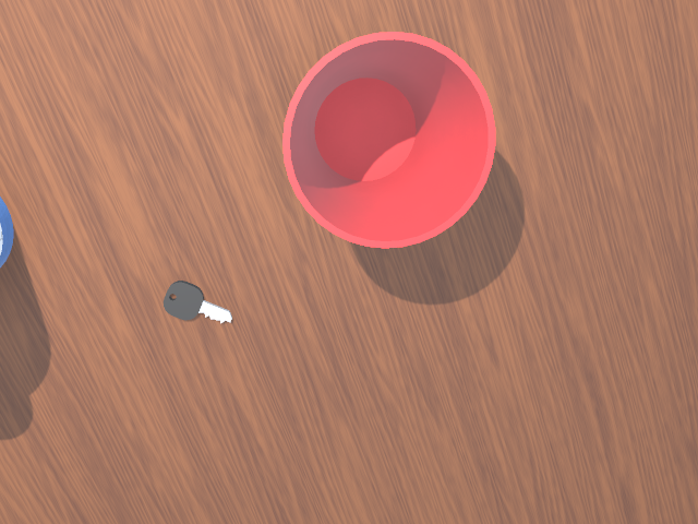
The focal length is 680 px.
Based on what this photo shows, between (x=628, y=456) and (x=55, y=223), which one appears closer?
(x=55, y=223)

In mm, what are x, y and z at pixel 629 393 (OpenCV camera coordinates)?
(171, 80, 424)

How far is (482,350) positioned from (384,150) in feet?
0.440

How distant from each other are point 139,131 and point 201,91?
1.59 inches

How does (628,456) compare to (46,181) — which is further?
(628,456)

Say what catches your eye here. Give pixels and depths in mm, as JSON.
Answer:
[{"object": "cup", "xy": [388, 140], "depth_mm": 370}, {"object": "key", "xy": [192, 304], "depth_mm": 384}]

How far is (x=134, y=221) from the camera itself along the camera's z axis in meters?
0.374

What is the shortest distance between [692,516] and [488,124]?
1.057ft

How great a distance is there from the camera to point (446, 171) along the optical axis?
318 millimetres

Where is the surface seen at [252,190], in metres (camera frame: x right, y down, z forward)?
(-0.054, -0.040, 0.375)

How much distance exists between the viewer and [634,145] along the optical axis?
0.386 meters

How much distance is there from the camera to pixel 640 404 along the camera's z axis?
1.400 feet

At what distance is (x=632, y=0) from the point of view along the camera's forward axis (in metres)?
0.367

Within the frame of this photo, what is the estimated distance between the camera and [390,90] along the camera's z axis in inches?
14.33

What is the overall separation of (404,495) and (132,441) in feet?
0.562

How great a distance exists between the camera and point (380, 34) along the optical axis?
0.875ft

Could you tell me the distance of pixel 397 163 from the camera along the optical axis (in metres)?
0.374
